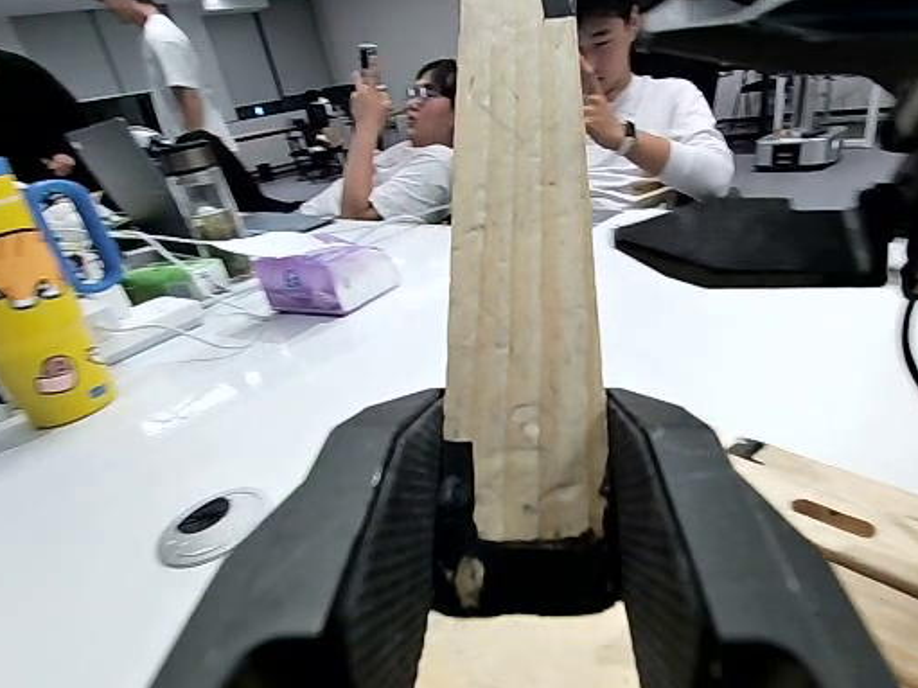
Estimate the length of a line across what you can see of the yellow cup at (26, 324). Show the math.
Real size: about 18.6 cm
Edges: (26, 187), (26, 414)
Size in the image = 414 - 187 = 227 px
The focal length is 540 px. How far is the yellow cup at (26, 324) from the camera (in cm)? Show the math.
Depth = focal length * real size / size in the image = 540 * 18.6 / 227 = 44.2 cm
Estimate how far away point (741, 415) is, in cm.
31.4
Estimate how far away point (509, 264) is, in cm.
10.6
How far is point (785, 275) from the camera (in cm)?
13.1
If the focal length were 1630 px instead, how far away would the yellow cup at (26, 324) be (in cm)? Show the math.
Depth = focal length * real size / size in the image = 1630 * 18.6 / 227 = 133.6 cm
